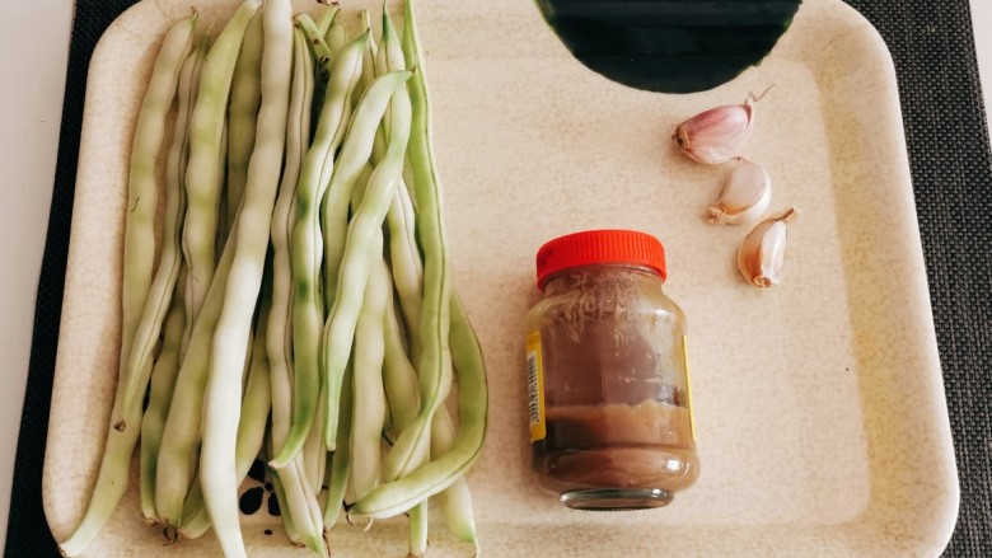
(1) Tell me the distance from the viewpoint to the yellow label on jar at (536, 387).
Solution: 21 in
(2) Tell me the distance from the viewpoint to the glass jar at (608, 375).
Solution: 20 in
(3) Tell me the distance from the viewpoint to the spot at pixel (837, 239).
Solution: 23 in
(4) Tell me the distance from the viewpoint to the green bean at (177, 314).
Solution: 21 in
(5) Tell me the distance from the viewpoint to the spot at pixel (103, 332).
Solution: 21 in
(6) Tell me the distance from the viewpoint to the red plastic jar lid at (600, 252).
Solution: 20 in
